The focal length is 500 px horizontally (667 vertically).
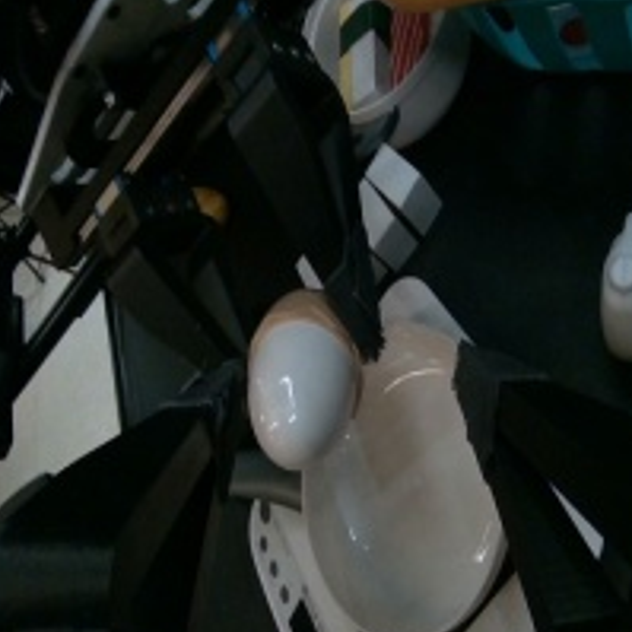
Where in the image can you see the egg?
(306,379)

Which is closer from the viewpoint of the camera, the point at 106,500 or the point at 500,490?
the point at 106,500

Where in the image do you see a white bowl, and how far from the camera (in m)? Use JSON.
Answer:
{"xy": [427, 481], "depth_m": 0.242}

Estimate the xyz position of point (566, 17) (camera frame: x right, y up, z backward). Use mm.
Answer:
(116, 103, -226)

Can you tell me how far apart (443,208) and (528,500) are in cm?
22.3

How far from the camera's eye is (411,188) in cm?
29.8

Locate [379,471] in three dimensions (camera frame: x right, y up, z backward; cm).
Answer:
(3.3, -6.1, -25.8)

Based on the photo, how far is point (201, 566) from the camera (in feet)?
0.362

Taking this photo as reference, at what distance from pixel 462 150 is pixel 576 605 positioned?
256 mm

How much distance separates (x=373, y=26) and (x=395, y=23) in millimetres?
15

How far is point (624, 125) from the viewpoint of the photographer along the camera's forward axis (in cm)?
26.4

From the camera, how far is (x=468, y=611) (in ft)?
0.674

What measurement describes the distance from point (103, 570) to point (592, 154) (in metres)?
0.287

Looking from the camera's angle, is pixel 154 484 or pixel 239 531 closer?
pixel 154 484

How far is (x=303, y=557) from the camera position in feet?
0.952

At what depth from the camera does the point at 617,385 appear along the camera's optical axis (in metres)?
0.236

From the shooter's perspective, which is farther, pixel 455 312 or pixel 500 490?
pixel 455 312

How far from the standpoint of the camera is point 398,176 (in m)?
0.305

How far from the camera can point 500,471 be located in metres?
0.120
